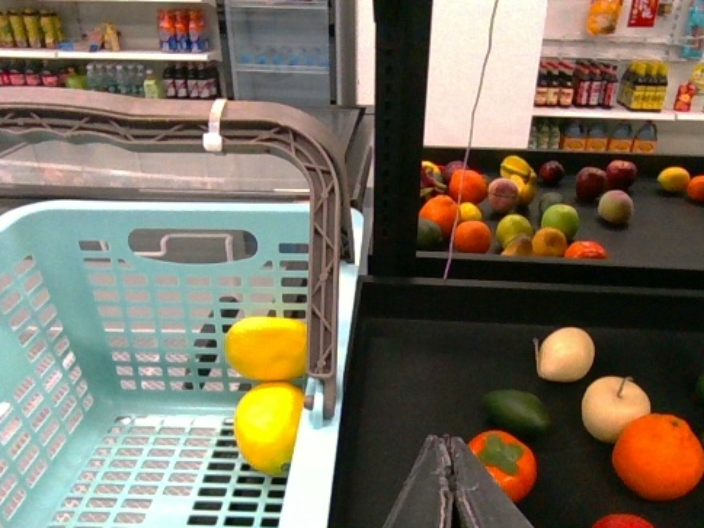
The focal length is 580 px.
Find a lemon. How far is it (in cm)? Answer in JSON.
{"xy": [268, 410], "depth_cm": 44.1}
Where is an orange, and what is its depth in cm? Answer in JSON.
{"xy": [659, 461], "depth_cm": 62.6}
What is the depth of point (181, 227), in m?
0.46
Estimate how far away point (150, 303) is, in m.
0.49
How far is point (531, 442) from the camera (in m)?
0.73
